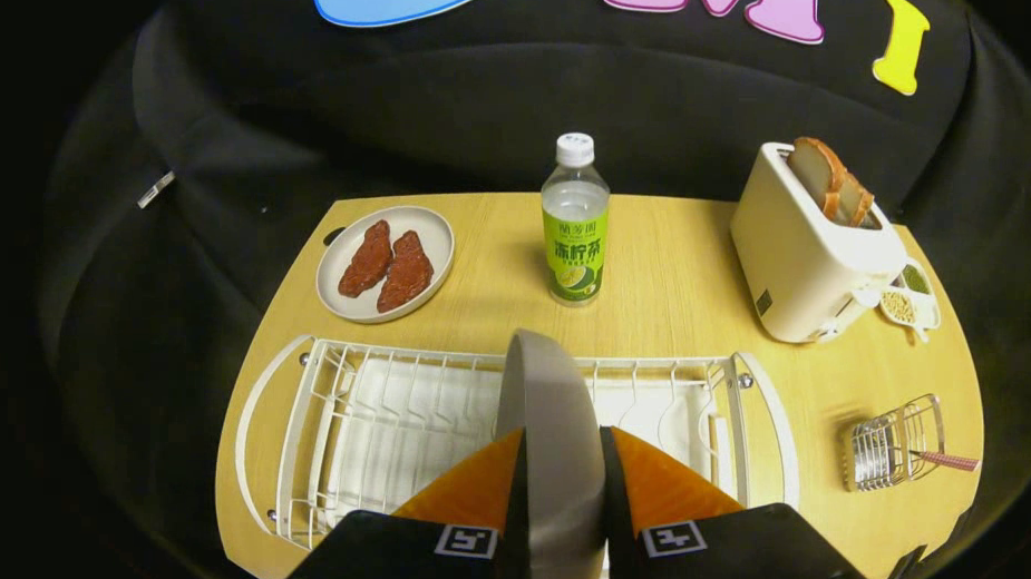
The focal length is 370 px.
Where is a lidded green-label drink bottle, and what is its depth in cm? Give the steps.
Location: (574, 219)
Opposite edges: (543, 217), (608, 217)
Apparent size = 608 - 543 = 65 px
Physical size ~ 5.6 cm
Depth = focal length * physical size / apparent size = 370 * 5.6 / 65 = 31.9 cm
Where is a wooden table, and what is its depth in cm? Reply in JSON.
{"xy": [672, 284], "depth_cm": 44.1}
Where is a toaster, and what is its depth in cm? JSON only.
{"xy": [809, 257], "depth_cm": 28.7}
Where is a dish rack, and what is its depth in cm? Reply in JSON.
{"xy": [338, 416], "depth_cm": 30.7}
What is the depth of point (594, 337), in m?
0.40
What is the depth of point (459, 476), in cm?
9.8
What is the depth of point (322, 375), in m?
0.33
